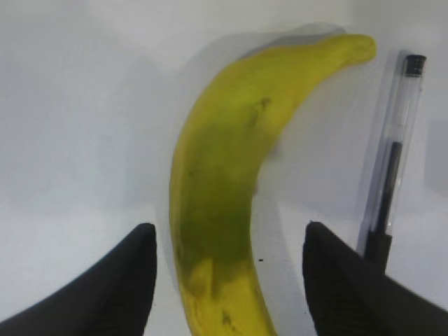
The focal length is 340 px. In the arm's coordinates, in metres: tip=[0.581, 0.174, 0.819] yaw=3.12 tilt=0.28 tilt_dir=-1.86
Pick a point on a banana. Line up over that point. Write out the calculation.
Banana: at (236, 119)
Going straight down, the gripper lands at: (229, 243)
Offset right in the image ≈ 0.003 m
Offset up in the image ≈ 0.045 m
Image right, in the arm's axes = (cos(yaw), sin(yaw)) = (cos(3.12), sin(3.12)) = (-1.000, 0.022)
Image up, in the arm's axes = (-sin(yaw), cos(yaw)) = (-0.022, -1.000)
Move = offset right · image right + offset up · image up = 0.003 · (-1.000, 0.022) + 0.045 · (-0.022, -1.000) = (-0.004, -0.045) m
New position = tip + move = (0.581, 0.174) + (-0.004, -0.045) = (0.577, 0.129) m
Length of the move = √((-0.004)² + (-0.045)²) = 0.045 m
Lined up before moving (within 0.02 m)? 0.045 ≥ 0.02, so no
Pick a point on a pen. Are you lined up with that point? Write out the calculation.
Pen: at (399, 125)
Going straight down, the gripper lands at: (229, 243)
Offset right in the image ≈ 0.083 m
Offset up in the image ≈ 0.044 m
Image right, in the arm's axes = (cos(yaw), sin(yaw)) = (cos(3.12), sin(3.12)) = (-1.000, 0.022)
Image up, in the arm's axes = (-sin(yaw), cos(yaw)) = (-0.022, -1.000)
Move = offset right · image right + offset up · image up = 0.083 · (-1.000, 0.022) + 0.044 · (-0.022, -1.000) = (-0.084, -0.042) m
New position = tip + move = (0.581, 0.174) + (-0.084, -0.042) = (0.497, 0.132) m
Length of the move = √((-0.084)² + (-0.042)²) = 0.094 m
Lined up (within 0.02 m)? 0.094 ≥ 0.02, so no
